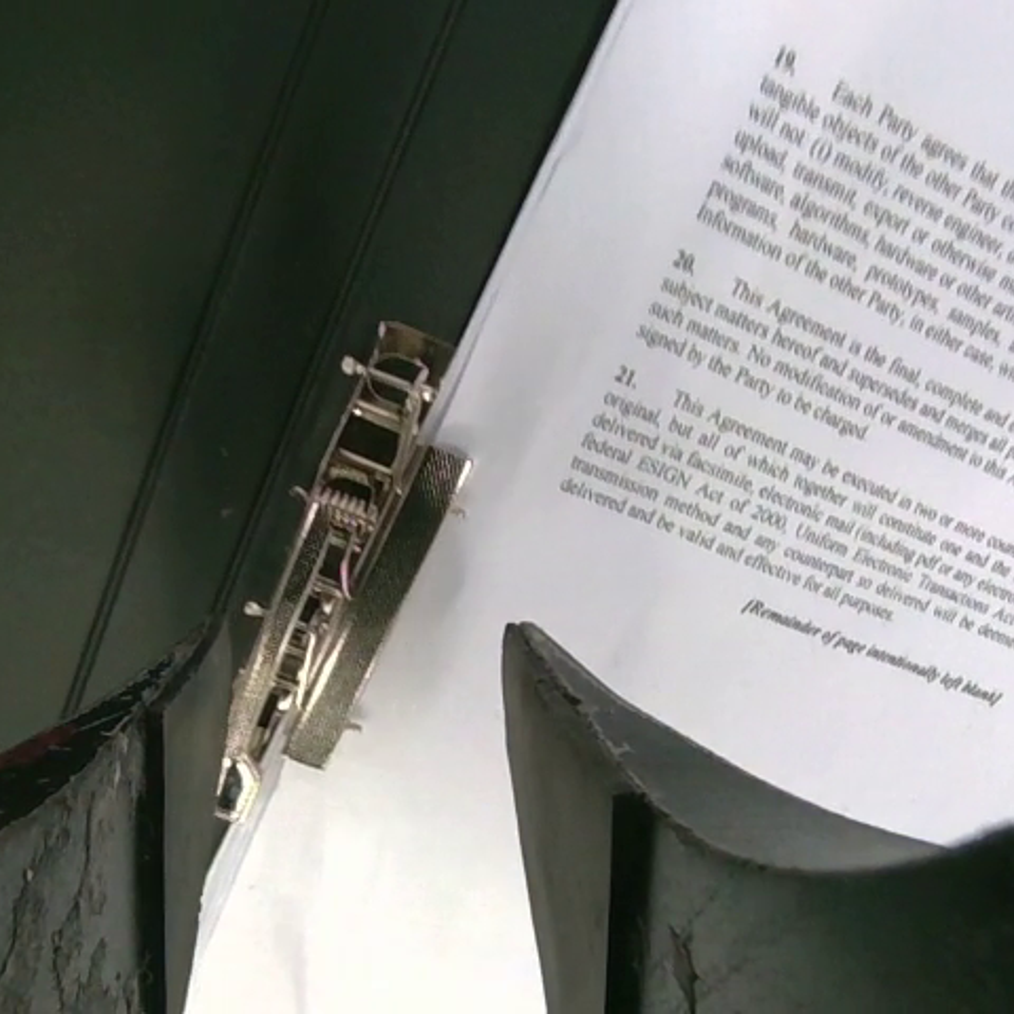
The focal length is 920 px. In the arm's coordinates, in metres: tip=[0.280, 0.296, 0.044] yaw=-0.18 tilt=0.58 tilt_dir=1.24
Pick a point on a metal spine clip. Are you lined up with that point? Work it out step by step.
Metal spine clip: at (385, 486)
Going straight down, the gripper lands at: (354, 583)
Gap right in the picture ≈ 0.006 m
Gap up in the picture ≈ 0.019 m
Picture right, in the arm's axes = (cos(yaw), sin(yaw)) = (cos(-0.18), sin(-0.18)) = (0.984, -0.179)
Picture up, in the arm's axes = (-sin(yaw), cos(yaw)) = (0.179, 0.984)
Move = gap right × picture right + gap up × picture up = 0.006 × (0.984, -0.179) + 0.019 × (0.179, 0.984) = (0.009, 0.018) m
Target = tip + move = (0.280, 0.296) + (0.009, 0.018) = (0.289, 0.314) m
Length of the move = √(0.009² + 0.018²) = 0.02012 m
Lined up (within 0.02 m)? 0.02012 ≥ 0.02, so no
